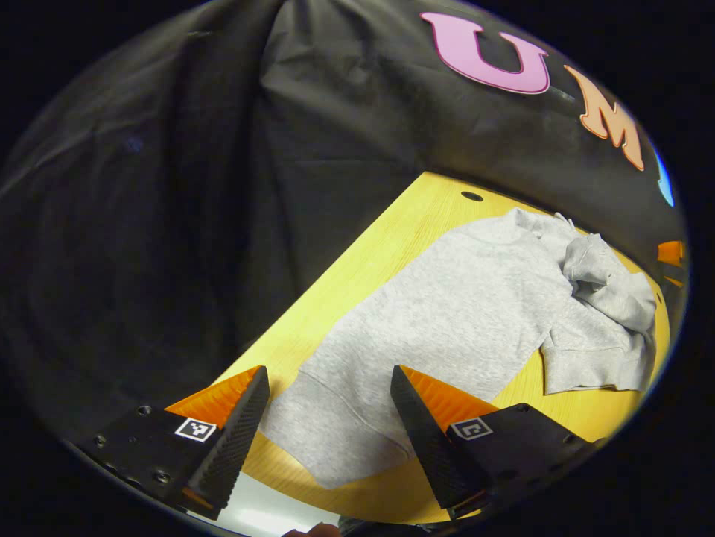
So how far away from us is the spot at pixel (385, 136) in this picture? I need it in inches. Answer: 21.4 inches
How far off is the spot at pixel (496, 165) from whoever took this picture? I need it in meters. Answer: 0.497 meters
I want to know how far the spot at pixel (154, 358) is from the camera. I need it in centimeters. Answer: 37.4 centimeters
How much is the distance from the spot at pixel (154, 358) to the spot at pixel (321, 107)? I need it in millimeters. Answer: 823 millimeters
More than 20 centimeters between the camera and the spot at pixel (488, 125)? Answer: yes
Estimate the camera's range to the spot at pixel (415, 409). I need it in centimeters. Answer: 9.3 centimeters
